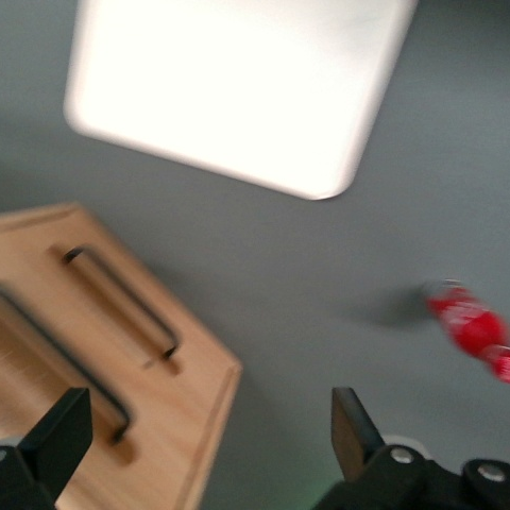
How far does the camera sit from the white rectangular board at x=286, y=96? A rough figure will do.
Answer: 20 in
